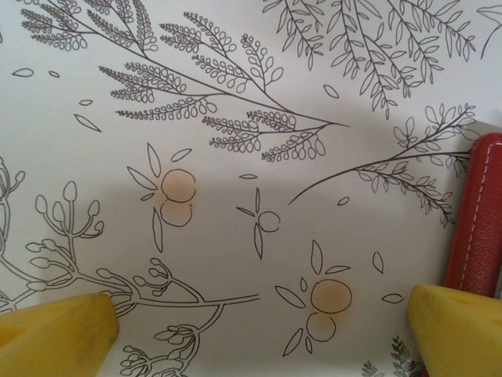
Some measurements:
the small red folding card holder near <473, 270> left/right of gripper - right
